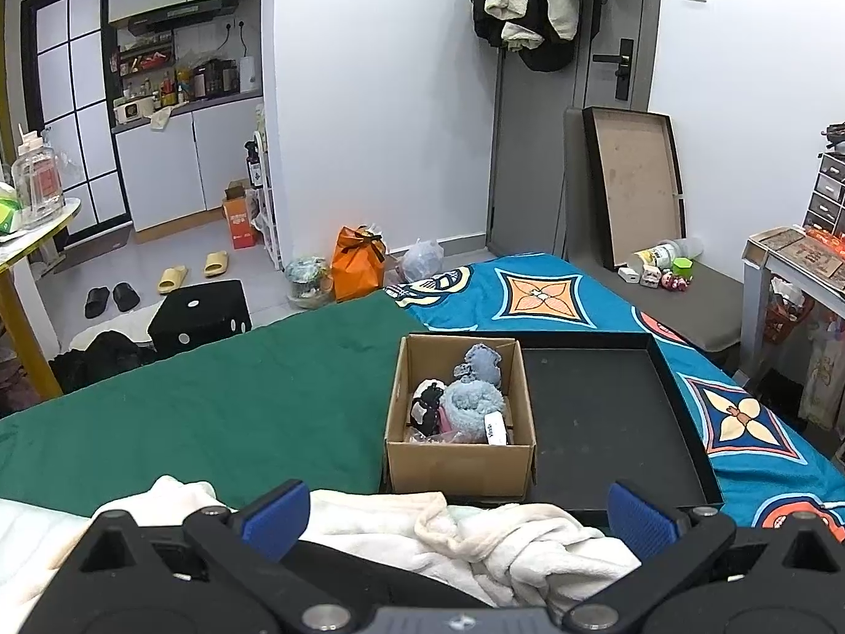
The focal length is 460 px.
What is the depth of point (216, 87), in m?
2.080
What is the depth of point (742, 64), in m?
0.788
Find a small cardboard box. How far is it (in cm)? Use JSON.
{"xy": [458, 469], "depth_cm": 45.9}
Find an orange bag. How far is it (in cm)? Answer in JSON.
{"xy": [359, 256], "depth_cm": 158.9}
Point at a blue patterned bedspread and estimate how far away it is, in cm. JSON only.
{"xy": [769, 475], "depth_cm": 52.0}
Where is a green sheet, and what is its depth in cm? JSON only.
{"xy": [263, 408], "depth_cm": 62.6}
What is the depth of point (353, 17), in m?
1.197
